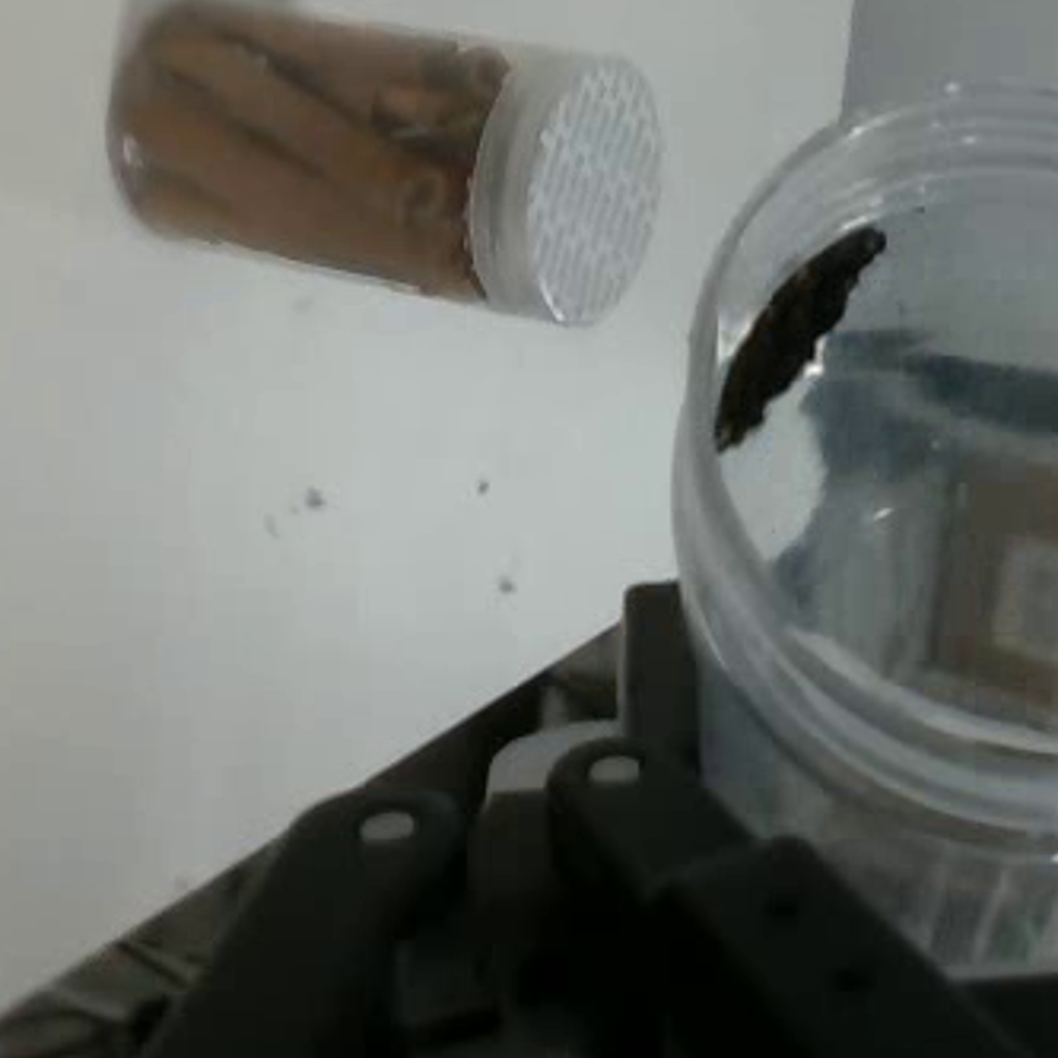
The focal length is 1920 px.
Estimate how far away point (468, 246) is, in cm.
43.4
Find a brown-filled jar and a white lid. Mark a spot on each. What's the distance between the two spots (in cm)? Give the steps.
Brown-filled jar: at (440, 163), depth: about 43.2 cm
White lid: at (567, 163), depth: about 43.2 cm
Difference across the image: about 2.9 cm
Depth difference = 43.2 - 43.2 = 0.0 cm
Total distance = sqrt(difference across the image^2 + depth difference^2) = sqrt(2.9^2 + 0.0^2) = 2.9 cm
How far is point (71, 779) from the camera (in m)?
0.504
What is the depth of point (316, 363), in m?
0.566
